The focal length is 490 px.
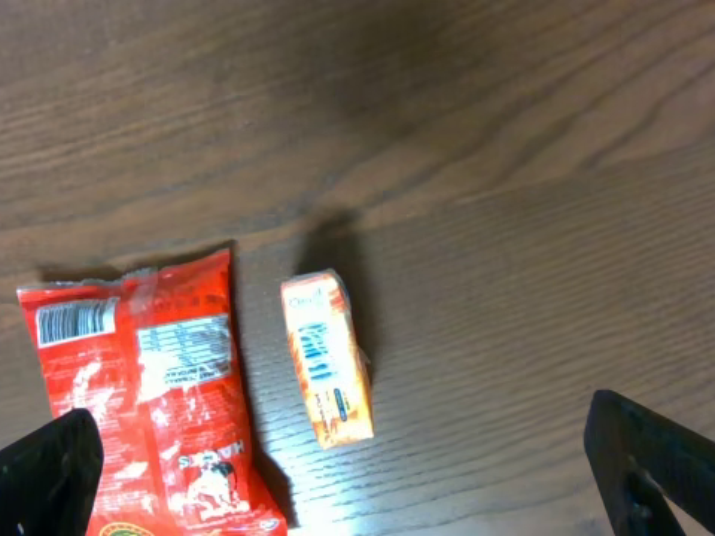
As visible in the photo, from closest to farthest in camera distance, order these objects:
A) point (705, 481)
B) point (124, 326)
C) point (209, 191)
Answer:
1. point (705, 481)
2. point (124, 326)
3. point (209, 191)

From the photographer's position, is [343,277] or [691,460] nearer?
[691,460]

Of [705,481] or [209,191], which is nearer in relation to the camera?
[705,481]

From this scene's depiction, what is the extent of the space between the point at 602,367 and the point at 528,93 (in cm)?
15.1

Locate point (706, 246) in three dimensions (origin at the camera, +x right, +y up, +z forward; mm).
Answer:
(184, 11, 264)

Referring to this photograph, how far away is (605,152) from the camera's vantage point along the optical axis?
0.861 ft

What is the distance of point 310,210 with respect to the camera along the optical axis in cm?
25.9

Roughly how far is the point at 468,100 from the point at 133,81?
0.182 meters

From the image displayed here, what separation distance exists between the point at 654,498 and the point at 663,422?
1.5 centimetres

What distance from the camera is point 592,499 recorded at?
26.4 cm

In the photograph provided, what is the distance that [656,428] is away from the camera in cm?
7.9

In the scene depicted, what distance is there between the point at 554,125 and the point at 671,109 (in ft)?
0.203

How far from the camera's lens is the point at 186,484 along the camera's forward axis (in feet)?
0.760

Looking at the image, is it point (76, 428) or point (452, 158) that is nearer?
point (76, 428)

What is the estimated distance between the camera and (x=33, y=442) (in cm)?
7.5

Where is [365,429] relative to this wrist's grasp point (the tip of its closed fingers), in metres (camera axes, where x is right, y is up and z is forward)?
(0.009, -0.037, 0.119)

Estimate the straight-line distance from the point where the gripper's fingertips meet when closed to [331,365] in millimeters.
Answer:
114

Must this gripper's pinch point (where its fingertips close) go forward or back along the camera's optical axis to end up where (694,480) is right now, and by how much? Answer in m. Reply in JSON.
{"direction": "back", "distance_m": 0.024}

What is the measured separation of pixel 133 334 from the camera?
226 mm

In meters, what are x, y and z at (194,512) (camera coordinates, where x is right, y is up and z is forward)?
(-0.081, -0.121, 0.233)

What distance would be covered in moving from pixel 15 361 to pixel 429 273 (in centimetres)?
23.2

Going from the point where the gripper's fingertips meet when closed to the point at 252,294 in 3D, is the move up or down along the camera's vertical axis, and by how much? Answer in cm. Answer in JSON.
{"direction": "up", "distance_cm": 2.0}

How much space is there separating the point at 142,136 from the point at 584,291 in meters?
0.252

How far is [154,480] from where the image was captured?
9.12 inches

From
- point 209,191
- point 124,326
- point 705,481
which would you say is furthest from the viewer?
point 209,191

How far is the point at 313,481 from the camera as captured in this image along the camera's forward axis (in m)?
0.261

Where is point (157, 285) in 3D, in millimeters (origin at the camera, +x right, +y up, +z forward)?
(-102, -9, 241)
